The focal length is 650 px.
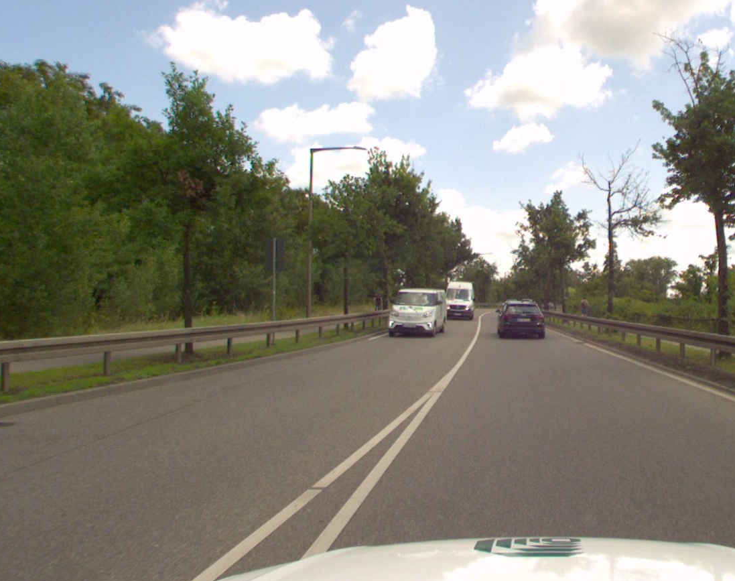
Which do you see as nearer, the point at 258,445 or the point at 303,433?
the point at 258,445

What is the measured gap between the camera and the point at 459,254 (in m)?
73.8

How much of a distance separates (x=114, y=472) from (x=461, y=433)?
3.30 metres

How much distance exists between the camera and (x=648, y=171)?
88.5 ft

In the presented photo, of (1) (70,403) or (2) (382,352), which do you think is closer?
(1) (70,403)

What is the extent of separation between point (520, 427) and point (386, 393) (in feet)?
11.4

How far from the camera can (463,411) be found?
8.56m

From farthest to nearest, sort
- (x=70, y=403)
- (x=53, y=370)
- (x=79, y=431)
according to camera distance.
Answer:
(x=53, y=370)
(x=70, y=403)
(x=79, y=431)

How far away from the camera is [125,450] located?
24.4 ft

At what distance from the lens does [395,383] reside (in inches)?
460

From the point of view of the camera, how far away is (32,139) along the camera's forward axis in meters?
19.2

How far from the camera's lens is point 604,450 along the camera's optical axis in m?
6.06

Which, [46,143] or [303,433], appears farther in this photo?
[46,143]

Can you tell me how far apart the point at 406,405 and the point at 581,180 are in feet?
62.9

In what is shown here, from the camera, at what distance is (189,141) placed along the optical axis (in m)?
14.1

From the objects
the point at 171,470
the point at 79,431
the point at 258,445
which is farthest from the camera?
the point at 79,431

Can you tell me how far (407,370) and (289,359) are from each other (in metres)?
4.16

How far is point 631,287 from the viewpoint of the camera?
2099 inches

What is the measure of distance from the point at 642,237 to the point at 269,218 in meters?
17.9

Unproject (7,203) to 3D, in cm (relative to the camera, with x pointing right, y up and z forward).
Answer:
(-877, 221, 1926)

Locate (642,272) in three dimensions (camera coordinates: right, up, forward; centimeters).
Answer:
(2862, 188, 6274)

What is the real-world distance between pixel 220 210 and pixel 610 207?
16880mm

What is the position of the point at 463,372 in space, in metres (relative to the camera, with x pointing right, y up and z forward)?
(2.02, -1.63, 13.00)
